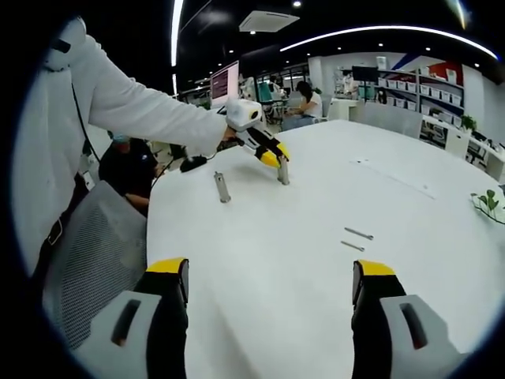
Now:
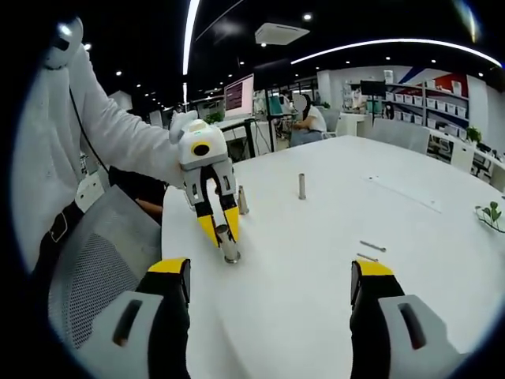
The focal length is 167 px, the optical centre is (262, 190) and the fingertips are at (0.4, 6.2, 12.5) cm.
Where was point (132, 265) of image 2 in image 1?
[120, 259]
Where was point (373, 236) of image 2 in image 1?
[361, 223]
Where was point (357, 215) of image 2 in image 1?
[344, 200]
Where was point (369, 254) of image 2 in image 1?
[355, 242]
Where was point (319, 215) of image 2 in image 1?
[303, 201]
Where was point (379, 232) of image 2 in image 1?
[369, 219]
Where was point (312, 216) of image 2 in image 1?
[297, 203]
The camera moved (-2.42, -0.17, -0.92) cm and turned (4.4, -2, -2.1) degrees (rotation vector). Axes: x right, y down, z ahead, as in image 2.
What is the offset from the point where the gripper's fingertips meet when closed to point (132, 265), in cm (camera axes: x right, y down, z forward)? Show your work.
In image 1: (120, 259)
Lens distortion: too large to triangulate
Depth by eye: about 21.1 cm
Right of the camera: about -23.8 cm
Down from the camera: about 13.7 cm
From the fingertips = (right, down, depth) - fingertips = (-23.8, 13.7, 21.1) - (0.4, 6.2, 12.5) = (-24.2, 7.5, 8.6) cm
Between the fingers? no
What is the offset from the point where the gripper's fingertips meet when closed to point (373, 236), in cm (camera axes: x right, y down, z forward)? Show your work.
In image 1: (361, 223)
Lens distortion: too large to triangulate
Depth by eye: about 24.8 cm
Right of the camera: about 20.2 cm
Down from the camera: about 8.4 cm
From the fingertips = (right, down, depth) - fingertips = (20.2, 8.4, 24.8) - (0.4, 6.2, 12.5) = (19.8, 2.2, 12.3) cm
Between the fingers? no
